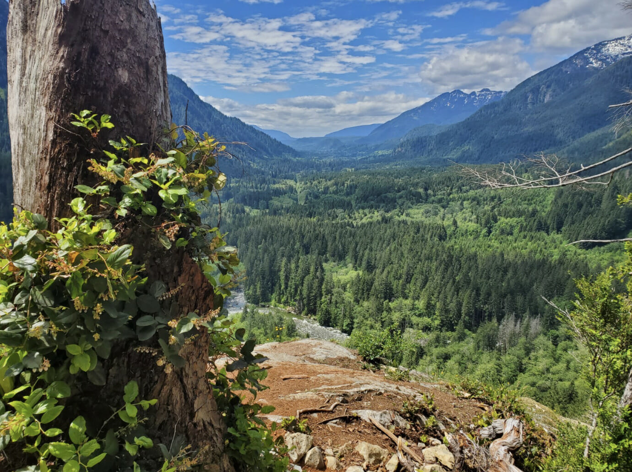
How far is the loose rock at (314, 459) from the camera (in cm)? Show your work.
Edge pixels: (316, 446), (316, 469)
Physical span ≈ 30.5 cm
Span in pixels = 469 - 446 = 23 px
Focal length ≈ 360 px
Distance from the camera = focal length * physical span / span in pixels = 360 * 30.5 / 23 = 477.4 cm
